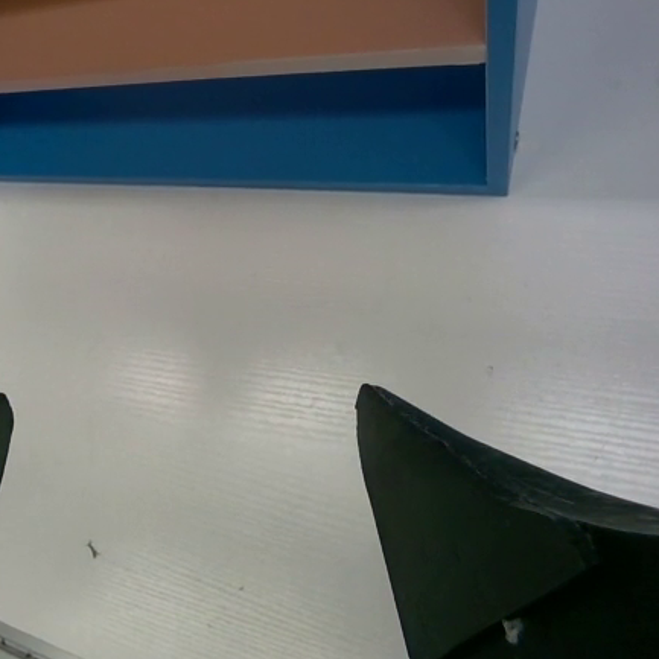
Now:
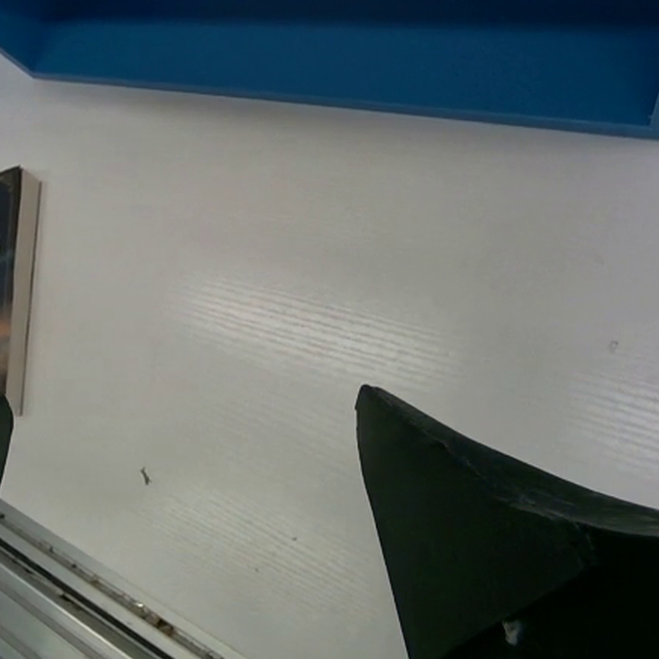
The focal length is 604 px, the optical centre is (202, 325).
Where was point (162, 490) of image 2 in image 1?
[109, 561]
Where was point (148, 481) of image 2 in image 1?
[95, 554]
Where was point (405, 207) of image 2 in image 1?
[303, 270]
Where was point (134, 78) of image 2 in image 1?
[49, 175]
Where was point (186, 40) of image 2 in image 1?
[93, 138]
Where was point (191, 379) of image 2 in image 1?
[127, 449]
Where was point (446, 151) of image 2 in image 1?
[331, 218]
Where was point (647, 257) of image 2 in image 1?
[504, 293]
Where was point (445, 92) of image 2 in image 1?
[323, 168]
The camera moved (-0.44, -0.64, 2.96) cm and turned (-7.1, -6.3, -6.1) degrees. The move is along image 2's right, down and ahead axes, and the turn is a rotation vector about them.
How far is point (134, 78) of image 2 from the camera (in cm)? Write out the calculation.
Match in image 1: (49, 175)
Lens distortion: small
Without the rotation = (49, 175) rotated by (7.1, 6.3, 6.1) degrees = (134, 84)
Disparity in y = 84 − 78 = 6 px, too small to triangulate
Depth by eye ≈ 48.8 cm
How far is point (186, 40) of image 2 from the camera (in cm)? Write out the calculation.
Match in image 1: (93, 138)
Lens distortion: small
Without the rotation = (93, 138) rotated by (7.1, 6.3, 6.1) degrees = (182, 48)
Disparity in y = 48 − 40 = 8 px, too small to triangulate
Depth by eye ≈ 46.9 cm
